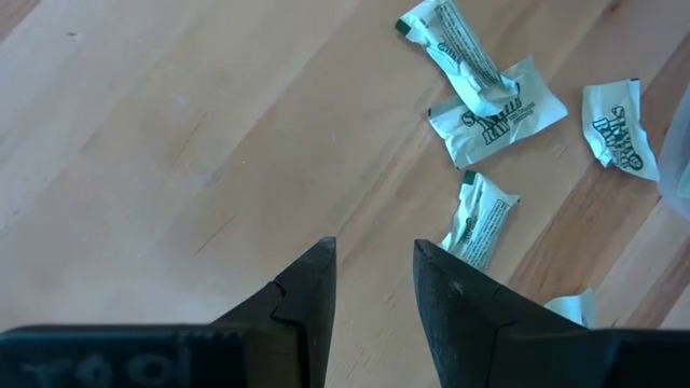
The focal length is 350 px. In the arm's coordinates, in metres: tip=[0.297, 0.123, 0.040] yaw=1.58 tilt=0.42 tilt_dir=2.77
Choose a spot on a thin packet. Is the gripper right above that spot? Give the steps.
Thin packet: at (475, 135)
Going straight down, the gripper lands at: (355, 245)
Offset right in the picture ≈ 0.052 m
Offset up in the picture ≈ 0.048 m
Picture right, in the arm's axes = (cos(yaw), sin(yaw)) = (cos(1.58), sin(1.58)) = (-0.009, 1.000)
Picture up, in the arm's axes = (-sin(yaw), cos(yaw)) = (-1.000, -0.009)
Move = offset right · picture right + offset up · picture up = 0.052 · (-0.009, 1.000) + 0.048 · (-1.000, -0.009) = (-0.048, 0.052) m
Goal = tip + move = (0.297, 0.123) + (-0.048, 0.052) = (0.249, 0.175) m
Length of the move = √((-0.048)² + 0.052²) = 0.071 m
Lined up (within 0.02 m)? 0.071 ≥ 0.02, so no
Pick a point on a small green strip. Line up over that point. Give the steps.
Small green strip: at (403, 28)
Going straight down, the gripper lands at: (355, 245)
Offset right in the picture ≈ 0.020 m
Offset up in the picture ≈ 0.093 m
Picture right, in the arm's axes = (cos(yaw), sin(yaw)) = (cos(1.58), sin(1.58)) = (-0.009, 1.000)
Picture up, in the arm's axes = (-sin(yaw), cos(yaw)) = (-1.000, -0.009)
Move = offset right · picture right + offset up · picture up = 0.020 · (-0.009, 1.000) + 0.093 · (-1.000, -0.009) = (-0.093, 0.019) m
Goal = tip + move = (0.297, 0.123) + (-0.093, 0.019) = (0.204, 0.142) m
Length of the move = √((-0.093)² + 0.019²) = 0.095 m
Already lined up (within 0.02 m)? 0.095 ≥ 0.02, so no
